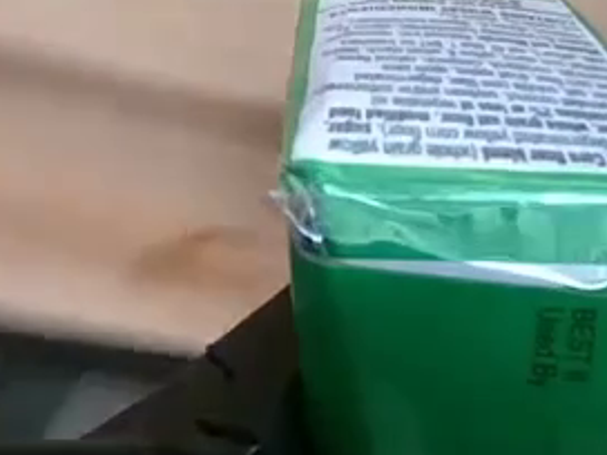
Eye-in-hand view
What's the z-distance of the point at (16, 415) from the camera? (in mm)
275
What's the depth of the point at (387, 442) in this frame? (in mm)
66
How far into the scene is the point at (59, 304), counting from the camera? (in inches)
9.8
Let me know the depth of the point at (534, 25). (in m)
0.090
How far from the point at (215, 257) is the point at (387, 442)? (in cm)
17.8
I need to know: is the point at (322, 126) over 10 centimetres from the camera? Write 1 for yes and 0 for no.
0
